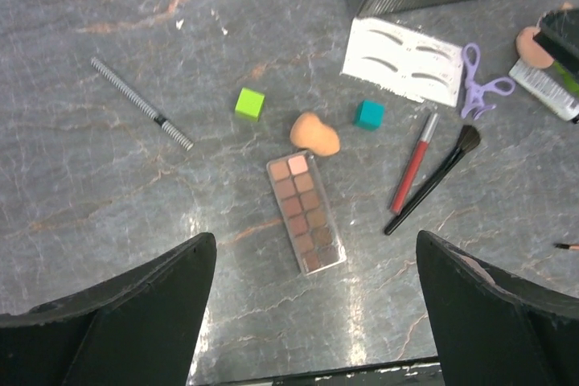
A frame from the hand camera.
1. Up or down: where is the long brown eyeshadow palette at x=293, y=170 in the image relative to the lilac scissors?
down
2. In this image, would the long brown eyeshadow palette be right or left of the lilac scissors?
left
3. Looking through the camera, how would the long brown eyeshadow palette at x=293, y=170 have to move, left/right, up/down and forward/back, to end up at the black brush at x=468, y=138? (Unit: centimeters) Round it.
right: 21, up: 4 and forward: 4
4. Looking at this image, is the long brown eyeshadow palette too wide for a gripper whose fingers open to 7 centimeters? Answer yes or no.
no
